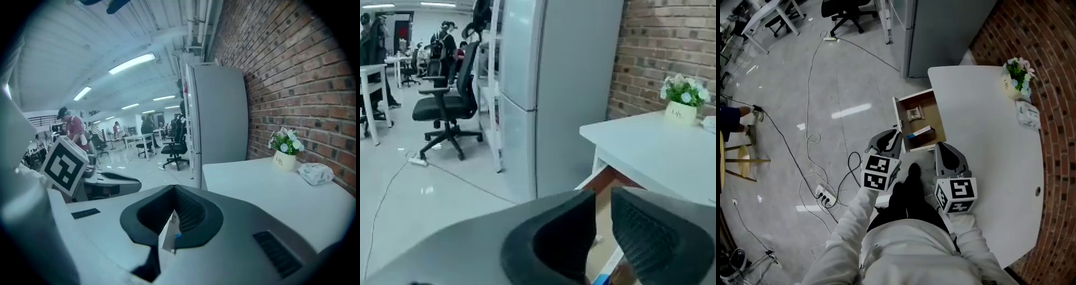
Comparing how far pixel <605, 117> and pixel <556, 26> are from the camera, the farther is pixel <605, 117>.
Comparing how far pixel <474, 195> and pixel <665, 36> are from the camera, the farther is pixel <474, 195>.
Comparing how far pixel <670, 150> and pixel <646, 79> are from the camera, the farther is pixel <646, 79>.
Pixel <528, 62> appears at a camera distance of 636 millimetres.
